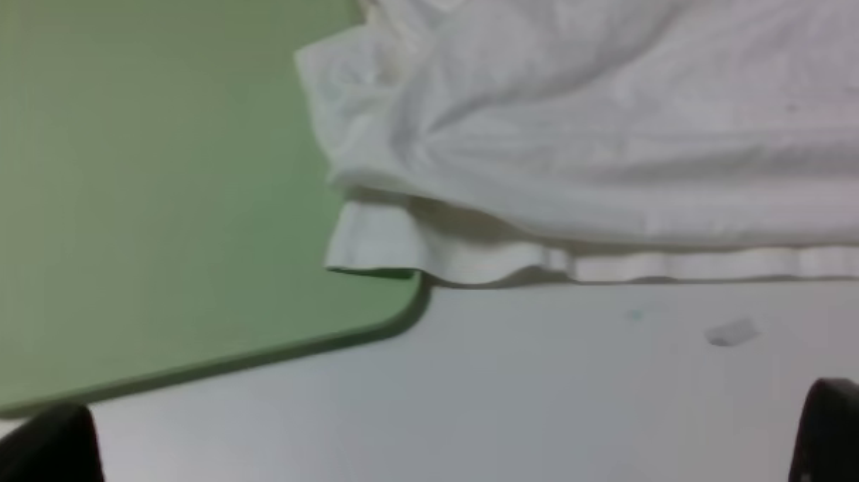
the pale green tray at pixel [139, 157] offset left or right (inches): left 6.5
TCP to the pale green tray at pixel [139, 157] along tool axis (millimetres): 393
